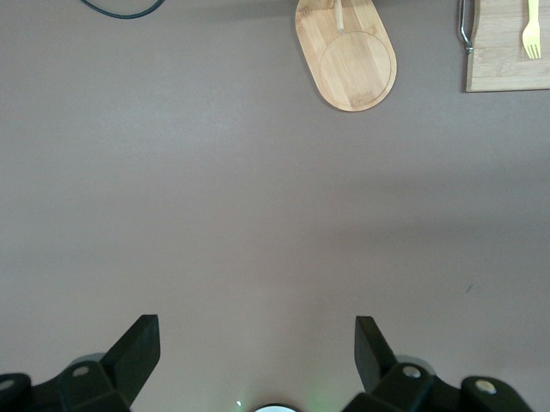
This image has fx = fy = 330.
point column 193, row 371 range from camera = 68.9 centimetres.
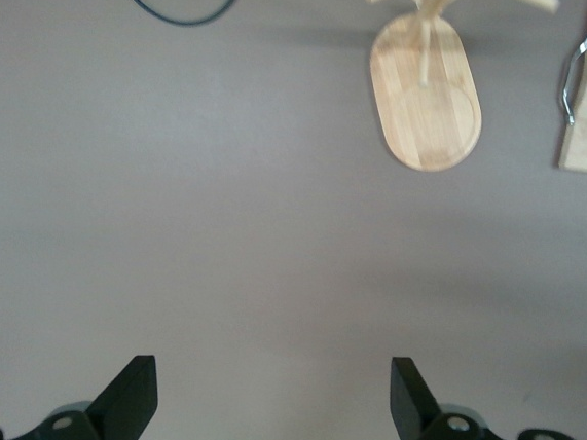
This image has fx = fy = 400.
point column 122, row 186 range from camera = 64.5 centimetres.
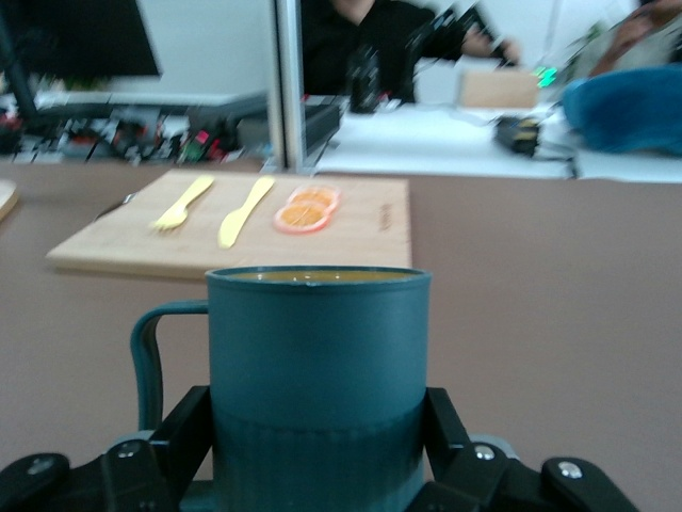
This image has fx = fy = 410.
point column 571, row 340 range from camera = 29.1 centimetres.
